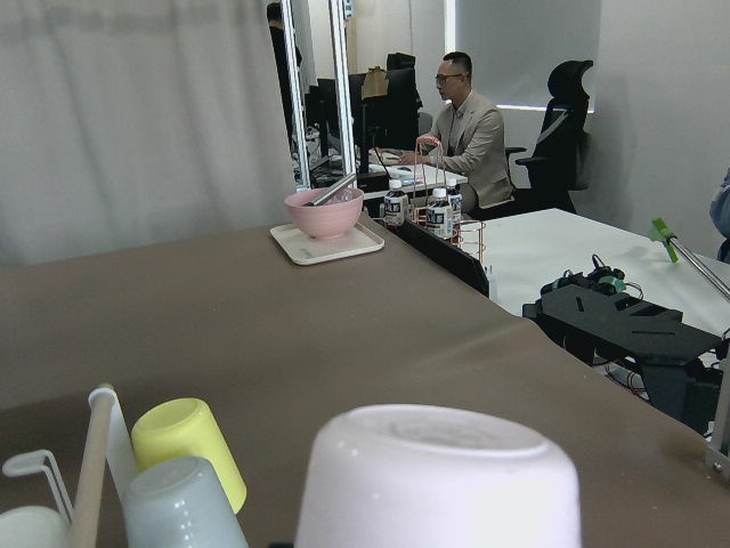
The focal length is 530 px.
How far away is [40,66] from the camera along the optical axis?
170.4 centimetres

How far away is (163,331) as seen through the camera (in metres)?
0.90

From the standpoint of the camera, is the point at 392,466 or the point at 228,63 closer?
the point at 392,466

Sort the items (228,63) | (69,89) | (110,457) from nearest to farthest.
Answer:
(110,457) < (69,89) < (228,63)

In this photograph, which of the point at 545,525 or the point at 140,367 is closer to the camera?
the point at 545,525

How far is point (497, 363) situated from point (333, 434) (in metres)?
0.66

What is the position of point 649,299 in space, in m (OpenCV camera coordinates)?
(0.584, 0.056, 1.088)

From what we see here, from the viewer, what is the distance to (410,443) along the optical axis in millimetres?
94

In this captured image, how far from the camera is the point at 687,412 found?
658 millimetres

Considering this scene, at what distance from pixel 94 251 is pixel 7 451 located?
1.41 metres

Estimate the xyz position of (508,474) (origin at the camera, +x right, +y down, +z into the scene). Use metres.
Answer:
(0.026, 0.037, 0.097)

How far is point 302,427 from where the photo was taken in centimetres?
62.7

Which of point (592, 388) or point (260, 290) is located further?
point (260, 290)

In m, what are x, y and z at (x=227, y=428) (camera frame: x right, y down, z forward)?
(-0.168, 0.189, 0.636)

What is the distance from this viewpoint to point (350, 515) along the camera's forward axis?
88mm

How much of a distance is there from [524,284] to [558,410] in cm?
62.1

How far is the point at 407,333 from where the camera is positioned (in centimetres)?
82.4

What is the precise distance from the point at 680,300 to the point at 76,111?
72.97 inches

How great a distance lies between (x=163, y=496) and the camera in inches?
12.56

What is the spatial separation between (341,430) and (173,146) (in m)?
1.99

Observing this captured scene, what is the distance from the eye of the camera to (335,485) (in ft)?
0.30

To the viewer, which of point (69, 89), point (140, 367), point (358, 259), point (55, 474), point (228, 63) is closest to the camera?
point (55, 474)

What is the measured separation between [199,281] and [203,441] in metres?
0.78
